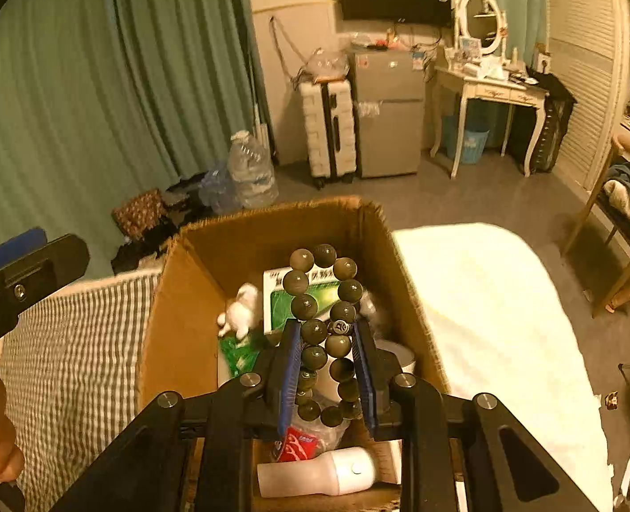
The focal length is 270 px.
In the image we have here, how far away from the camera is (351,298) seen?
0.438 feet

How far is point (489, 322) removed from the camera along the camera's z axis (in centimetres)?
31.0

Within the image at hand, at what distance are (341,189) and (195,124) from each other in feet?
3.81

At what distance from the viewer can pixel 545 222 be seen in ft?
3.94

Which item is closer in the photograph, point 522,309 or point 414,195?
point 522,309

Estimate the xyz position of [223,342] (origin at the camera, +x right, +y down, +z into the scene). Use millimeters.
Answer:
(-119, 111, 329)

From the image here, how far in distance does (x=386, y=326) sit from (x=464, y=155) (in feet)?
5.96

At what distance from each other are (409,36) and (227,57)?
3.898 ft

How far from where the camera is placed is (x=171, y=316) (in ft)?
0.81

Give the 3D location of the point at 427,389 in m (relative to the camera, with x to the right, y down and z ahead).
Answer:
(0.032, 0.038, 0.067)

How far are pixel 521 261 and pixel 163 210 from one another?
1.83 metres

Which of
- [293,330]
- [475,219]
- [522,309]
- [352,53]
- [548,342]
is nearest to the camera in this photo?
[293,330]

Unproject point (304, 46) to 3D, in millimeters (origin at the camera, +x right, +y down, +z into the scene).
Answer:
(-83, -1304, 1339)

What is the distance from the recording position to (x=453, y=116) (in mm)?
1466

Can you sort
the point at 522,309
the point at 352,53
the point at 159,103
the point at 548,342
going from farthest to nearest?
the point at 159,103
the point at 352,53
the point at 522,309
the point at 548,342

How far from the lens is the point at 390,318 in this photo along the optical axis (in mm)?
246

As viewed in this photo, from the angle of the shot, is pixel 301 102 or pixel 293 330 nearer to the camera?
pixel 293 330

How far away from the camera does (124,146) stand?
1374 millimetres

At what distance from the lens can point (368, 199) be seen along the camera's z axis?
4.965 ft

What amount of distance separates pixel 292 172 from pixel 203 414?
186.6cm

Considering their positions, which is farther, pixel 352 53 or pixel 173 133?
pixel 173 133

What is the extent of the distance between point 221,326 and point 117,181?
1.60m

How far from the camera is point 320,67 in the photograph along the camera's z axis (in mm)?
1206
